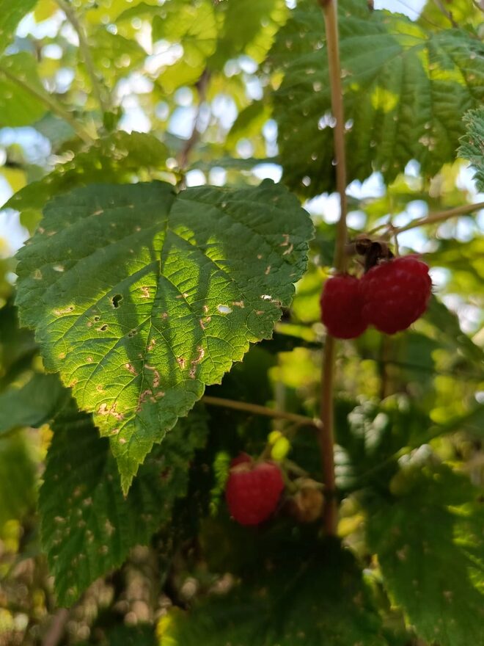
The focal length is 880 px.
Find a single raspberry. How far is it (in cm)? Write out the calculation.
Pixel: (395, 294)
Edge pixels: (372, 324), (419, 260)
Size in the image = √((419 − 372)² + (324 − 260)²) = 79 px
True size ≈ 1.8 cm
Depth = focal length × true size ÷ size in the image = 880 × 1.8 ÷ 79 = 20.1 cm
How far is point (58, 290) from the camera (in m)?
0.181
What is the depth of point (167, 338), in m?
0.166
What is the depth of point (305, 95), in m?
0.230
